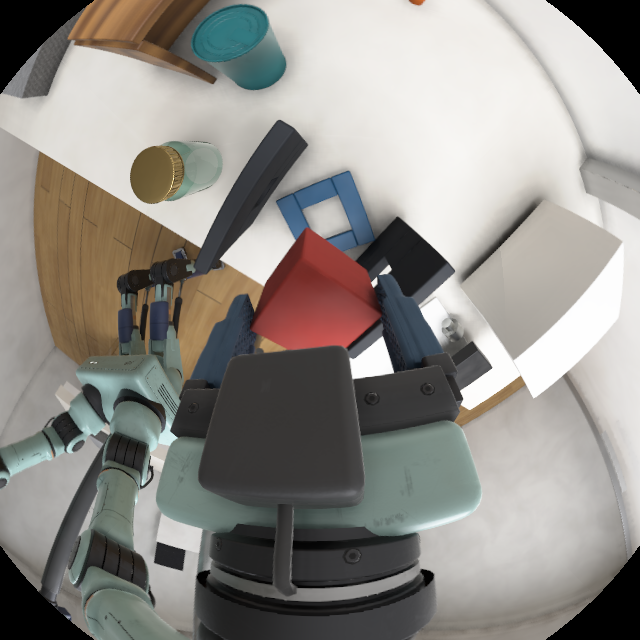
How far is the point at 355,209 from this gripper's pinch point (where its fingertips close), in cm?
17.7

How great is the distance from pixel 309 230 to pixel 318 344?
79 millimetres

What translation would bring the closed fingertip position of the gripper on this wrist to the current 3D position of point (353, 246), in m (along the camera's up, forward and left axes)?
(0.086, 0.147, -0.049)

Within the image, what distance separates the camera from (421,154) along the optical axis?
0.744 ft

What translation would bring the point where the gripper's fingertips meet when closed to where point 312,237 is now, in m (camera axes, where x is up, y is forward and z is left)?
(0.042, -0.008, 0.001)

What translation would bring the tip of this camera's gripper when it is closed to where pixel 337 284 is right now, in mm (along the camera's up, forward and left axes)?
(6, -33, -13)

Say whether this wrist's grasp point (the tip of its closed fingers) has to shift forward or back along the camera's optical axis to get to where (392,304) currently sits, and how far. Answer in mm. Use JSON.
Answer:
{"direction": "back", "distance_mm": 39}

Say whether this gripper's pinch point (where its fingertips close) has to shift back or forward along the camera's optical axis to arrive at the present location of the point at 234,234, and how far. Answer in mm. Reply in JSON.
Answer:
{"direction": "forward", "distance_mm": 35}

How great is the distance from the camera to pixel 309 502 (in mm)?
34

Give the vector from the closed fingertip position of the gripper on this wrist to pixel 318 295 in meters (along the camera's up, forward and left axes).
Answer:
(0.001, -0.029, -0.003)

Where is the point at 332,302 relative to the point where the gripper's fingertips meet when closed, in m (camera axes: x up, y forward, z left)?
(-0.003, -0.026, -0.011)

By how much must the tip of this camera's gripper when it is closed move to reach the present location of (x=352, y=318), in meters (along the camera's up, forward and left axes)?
(-0.012, -0.019, -0.023)

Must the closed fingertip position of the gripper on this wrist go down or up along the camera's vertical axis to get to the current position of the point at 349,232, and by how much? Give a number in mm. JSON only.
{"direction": "up", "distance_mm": 102}

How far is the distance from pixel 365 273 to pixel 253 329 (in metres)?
0.091

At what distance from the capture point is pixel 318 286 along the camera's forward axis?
125mm

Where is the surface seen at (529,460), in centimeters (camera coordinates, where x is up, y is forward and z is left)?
(-138.2, 136.1, -206.1)

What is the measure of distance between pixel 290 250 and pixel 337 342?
7.2cm

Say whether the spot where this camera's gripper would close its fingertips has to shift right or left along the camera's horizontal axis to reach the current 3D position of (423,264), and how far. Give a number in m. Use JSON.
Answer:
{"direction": "right", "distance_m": 0.095}

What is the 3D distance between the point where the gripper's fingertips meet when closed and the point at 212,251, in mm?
87

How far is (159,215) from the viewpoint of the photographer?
27.2cm
